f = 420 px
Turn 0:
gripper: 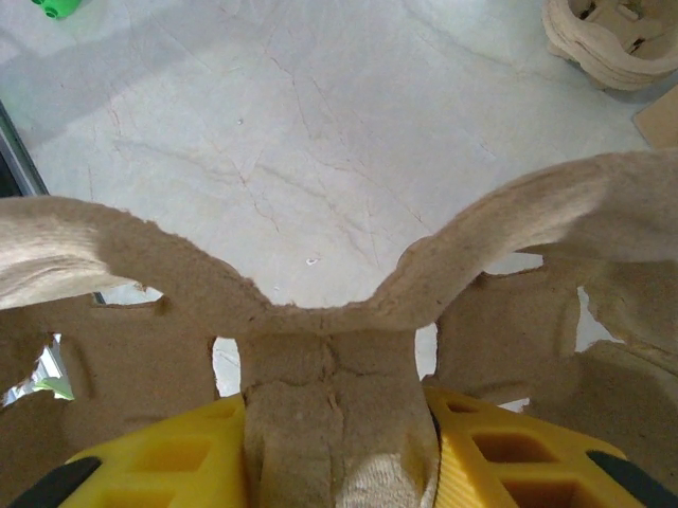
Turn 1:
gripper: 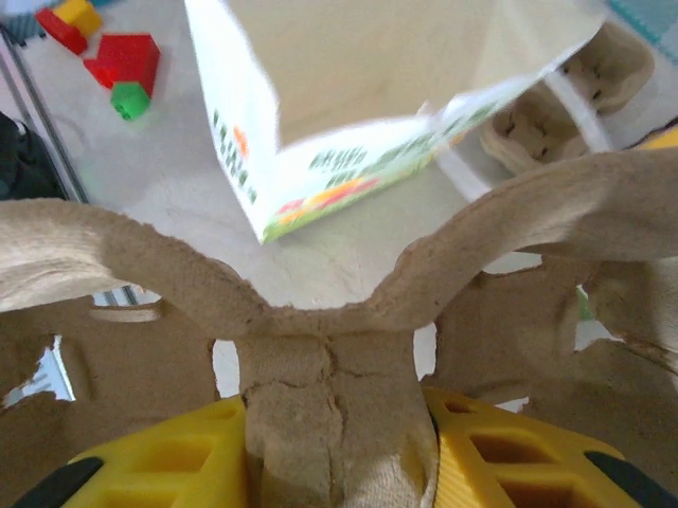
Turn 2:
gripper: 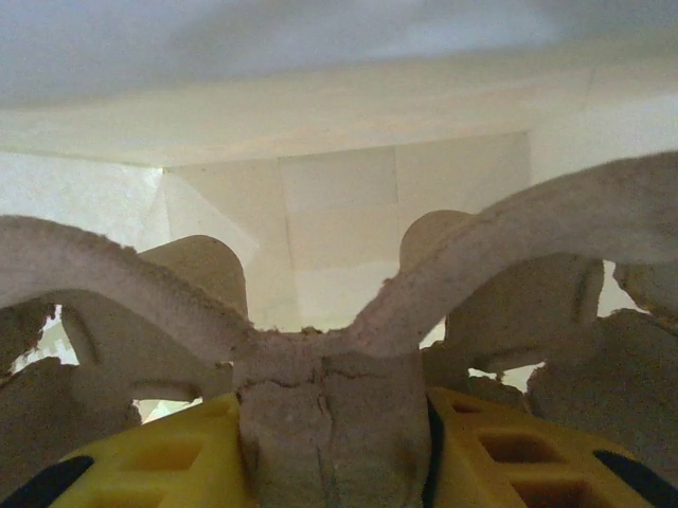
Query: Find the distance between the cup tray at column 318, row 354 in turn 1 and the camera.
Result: 6.9 cm.
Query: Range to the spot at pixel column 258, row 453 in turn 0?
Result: 6.6 cm.
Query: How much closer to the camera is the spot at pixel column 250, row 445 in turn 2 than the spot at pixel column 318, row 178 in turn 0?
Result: 27.6 cm.
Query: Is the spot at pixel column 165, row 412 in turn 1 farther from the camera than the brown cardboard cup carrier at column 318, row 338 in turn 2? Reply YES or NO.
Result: YES.
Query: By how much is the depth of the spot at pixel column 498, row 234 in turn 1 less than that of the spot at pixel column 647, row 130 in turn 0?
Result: 25.5 cm.
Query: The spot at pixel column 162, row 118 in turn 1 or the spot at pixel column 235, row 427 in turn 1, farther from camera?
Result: The spot at pixel column 162, row 118 in turn 1.
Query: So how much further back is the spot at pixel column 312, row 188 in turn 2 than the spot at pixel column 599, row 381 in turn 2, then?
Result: 15.3 cm.
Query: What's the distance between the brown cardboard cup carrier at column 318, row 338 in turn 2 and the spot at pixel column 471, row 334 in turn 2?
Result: 4.2 cm.
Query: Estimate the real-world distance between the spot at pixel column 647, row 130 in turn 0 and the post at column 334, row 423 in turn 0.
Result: 37.8 cm.
